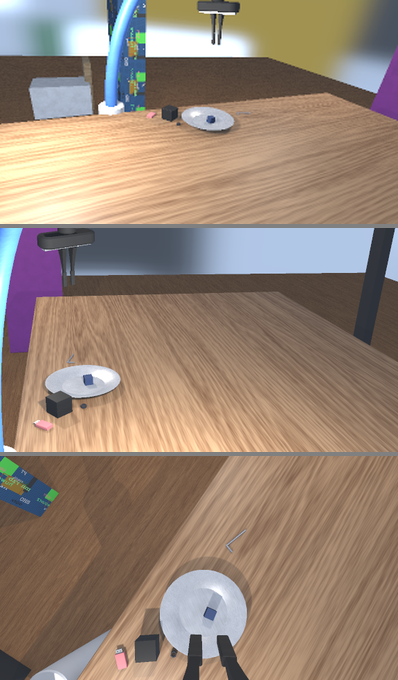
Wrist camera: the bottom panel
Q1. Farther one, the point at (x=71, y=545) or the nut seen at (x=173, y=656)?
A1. The point at (x=71, y=545)

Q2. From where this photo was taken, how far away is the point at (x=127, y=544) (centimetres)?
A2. Around 117.6cm

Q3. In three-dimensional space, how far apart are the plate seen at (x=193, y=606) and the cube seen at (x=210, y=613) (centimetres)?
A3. Around 4.4cm

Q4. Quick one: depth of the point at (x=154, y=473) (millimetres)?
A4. Around 1220mm

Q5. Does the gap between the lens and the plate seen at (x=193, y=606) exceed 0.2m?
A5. Yes

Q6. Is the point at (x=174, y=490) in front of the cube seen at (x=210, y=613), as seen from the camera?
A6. No

